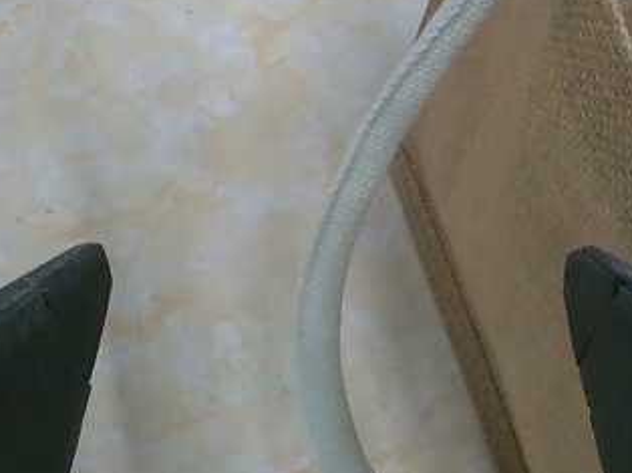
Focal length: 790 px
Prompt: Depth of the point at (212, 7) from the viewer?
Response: The camera is 45.5 cm from the point at (212, 7).

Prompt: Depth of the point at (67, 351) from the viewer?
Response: The camera is 13.1 cm from the point at (67, 351).

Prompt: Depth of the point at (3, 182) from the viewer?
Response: The camera is 40.0 cm from the point at (3, 182).

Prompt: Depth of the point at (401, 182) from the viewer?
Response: The camera is 41.3 cm from the point at (401, 182).

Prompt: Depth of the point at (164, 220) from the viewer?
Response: The camera is 40.0 cm from the point at (164, 220).

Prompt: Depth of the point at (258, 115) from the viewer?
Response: The camera is 42.9 cm from the point at (258, 115).

